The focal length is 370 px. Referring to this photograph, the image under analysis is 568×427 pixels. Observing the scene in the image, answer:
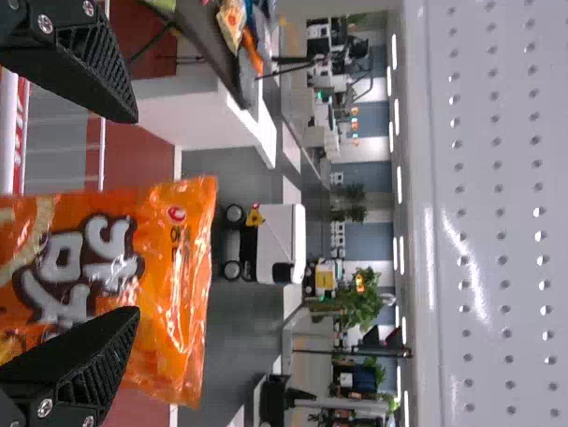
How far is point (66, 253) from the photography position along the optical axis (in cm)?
23.5

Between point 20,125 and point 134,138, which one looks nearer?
point 20,125

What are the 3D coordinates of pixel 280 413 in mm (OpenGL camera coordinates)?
(-41, -2210, -4045)

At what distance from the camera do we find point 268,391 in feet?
13.538

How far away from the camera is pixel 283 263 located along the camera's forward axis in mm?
3210

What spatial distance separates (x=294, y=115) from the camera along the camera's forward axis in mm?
6146

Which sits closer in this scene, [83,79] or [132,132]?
[83,79]

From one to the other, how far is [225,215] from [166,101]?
1.640m

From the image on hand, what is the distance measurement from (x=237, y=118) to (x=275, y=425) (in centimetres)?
350.3

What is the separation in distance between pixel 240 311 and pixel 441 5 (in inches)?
142.29

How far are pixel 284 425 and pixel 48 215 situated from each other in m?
4.440

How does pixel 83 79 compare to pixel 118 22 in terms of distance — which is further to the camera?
pixel 118 22

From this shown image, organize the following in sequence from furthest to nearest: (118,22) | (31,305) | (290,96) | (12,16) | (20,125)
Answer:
(290,96) > (118,22) > (20,125) > (31,305) > (12,16)

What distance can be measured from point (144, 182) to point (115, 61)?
87.20 inches

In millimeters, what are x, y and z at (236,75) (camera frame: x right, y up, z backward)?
(-191, 554, -1473)

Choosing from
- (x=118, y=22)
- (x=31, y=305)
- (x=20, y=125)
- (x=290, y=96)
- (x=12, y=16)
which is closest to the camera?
(x=12, y=16)

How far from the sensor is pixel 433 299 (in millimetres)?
250

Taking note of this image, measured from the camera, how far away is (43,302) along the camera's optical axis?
0.752 ft

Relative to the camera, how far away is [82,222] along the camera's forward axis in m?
0.244

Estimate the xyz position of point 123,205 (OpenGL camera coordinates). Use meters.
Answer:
(-0.111, 0.006, -0.257)

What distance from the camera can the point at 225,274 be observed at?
3.282m

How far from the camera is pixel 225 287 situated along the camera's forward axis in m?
3.341

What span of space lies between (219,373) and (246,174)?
6.570 feet
